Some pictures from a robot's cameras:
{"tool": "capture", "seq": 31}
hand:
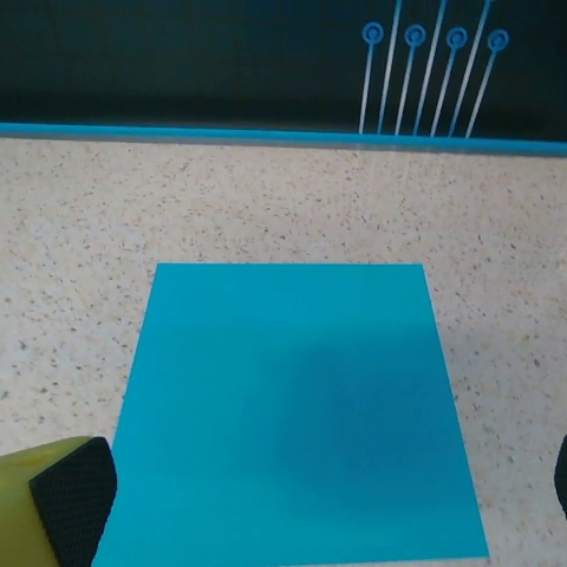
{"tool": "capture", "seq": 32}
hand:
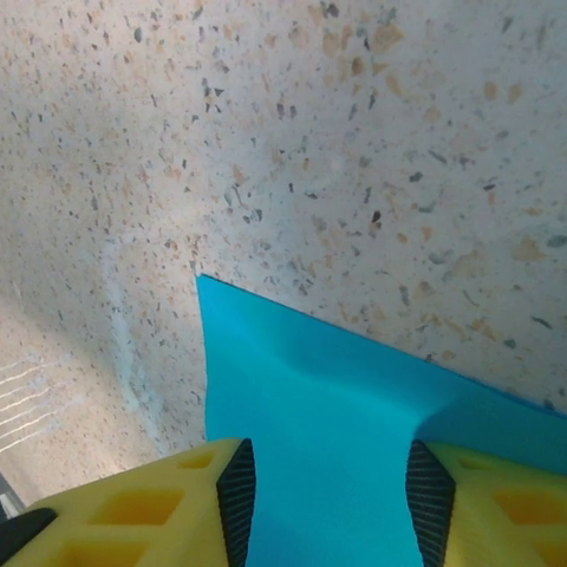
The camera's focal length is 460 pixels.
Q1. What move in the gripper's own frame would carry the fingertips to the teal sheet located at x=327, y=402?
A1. 0.2cm to the left, 0.4cm up and 1.3cm forward.

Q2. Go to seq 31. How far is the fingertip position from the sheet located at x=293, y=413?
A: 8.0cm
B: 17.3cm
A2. B

